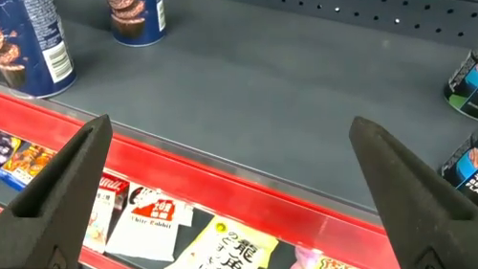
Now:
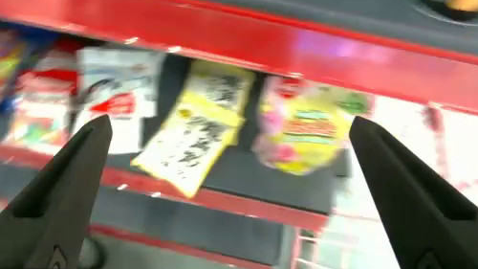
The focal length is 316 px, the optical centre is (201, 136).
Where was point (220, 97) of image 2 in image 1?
hidden
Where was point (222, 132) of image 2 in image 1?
[255, 253]
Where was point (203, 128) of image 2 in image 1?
[237, 246]
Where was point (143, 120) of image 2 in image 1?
[178, 230]
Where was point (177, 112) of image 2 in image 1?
[213, 225]
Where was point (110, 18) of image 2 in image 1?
[168, 181]
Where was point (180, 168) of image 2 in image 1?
out of view
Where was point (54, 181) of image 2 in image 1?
on the gripper
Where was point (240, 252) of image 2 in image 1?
out of view
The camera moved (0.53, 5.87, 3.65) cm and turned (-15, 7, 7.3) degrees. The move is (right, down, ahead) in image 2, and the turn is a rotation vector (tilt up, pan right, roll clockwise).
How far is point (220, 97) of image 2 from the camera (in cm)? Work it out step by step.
Same point in image 1: hidden, so can't triangulate
Depth by eye ≈ 65.3 cm
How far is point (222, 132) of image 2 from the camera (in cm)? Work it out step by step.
Same point in image 1: (255, 253)
Lens distortion: small
Without the rotation = (255, 253) rotated by (15, -7, -7.3) degrees = (222, 160)
Disparity in y = 160 − 132 = 28 px
Pixels from centre = 160 − 136 = 24 px
Depth = (focal length × move down − pixels from centre × move ahead) / disparity = (316 × 5.87 − 24 × 3.65) / 28 = (1854.92 − 87.6) / 28 = 1767.32 / 28 = 63.1 cm
